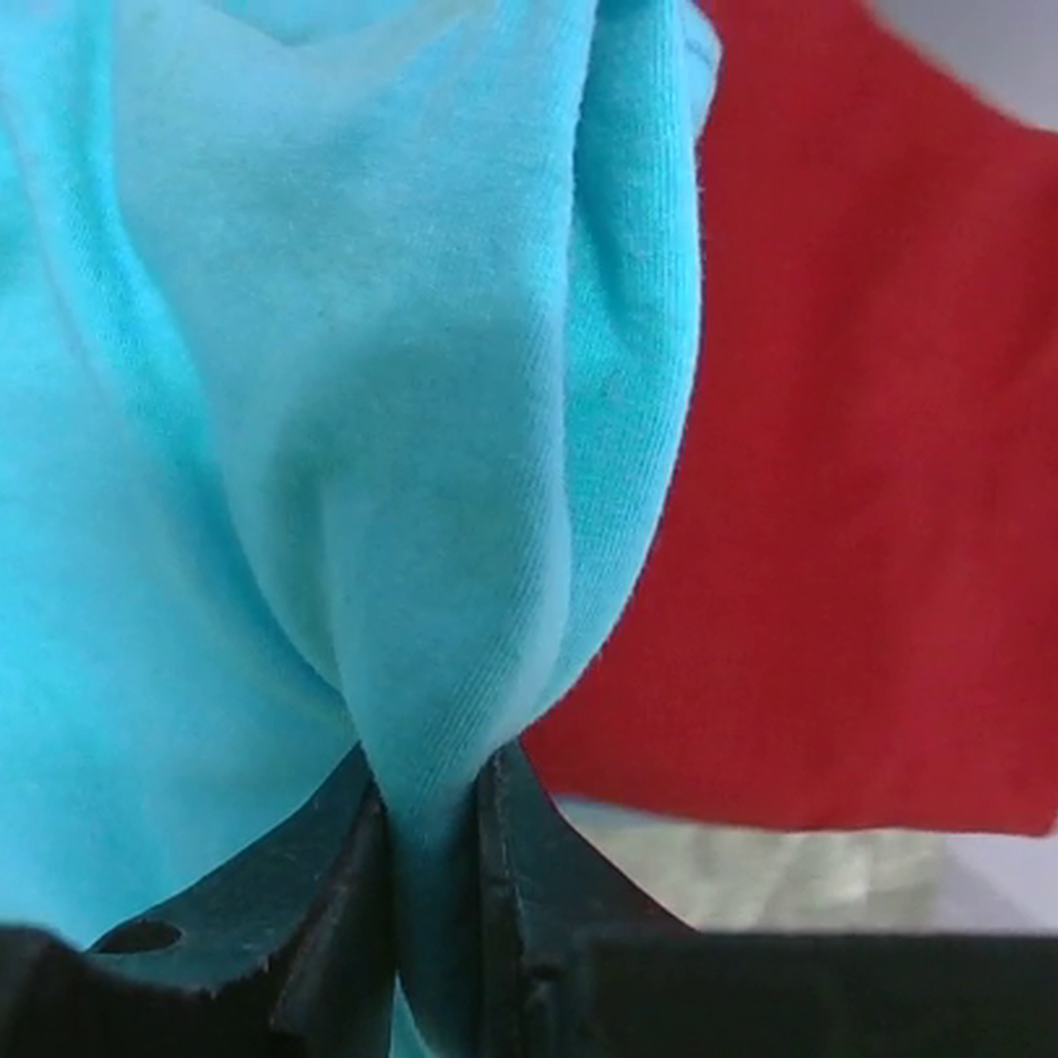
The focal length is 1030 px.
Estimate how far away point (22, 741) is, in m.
0.175
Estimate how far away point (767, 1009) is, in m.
0.032
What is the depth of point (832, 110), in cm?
24.9
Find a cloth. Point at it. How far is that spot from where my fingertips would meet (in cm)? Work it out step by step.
Where the fingertips would meet: pixel (440, 748), depth ≈ 14.9 cm
Cloth: pixel (840, 652), depth ≈ 26.8 cm
Ahead = object depth - fingertip depth = 26.8 - 14.9 = 11.9 cm
Right of the fingertips ≈ 10.0 cm
Down from the fingertips ≈ -1.0 cm
Distance = √(ahead² + right² + down²) = √(11.9² + 10.0² + (-1.0)²) = 15.6 cm
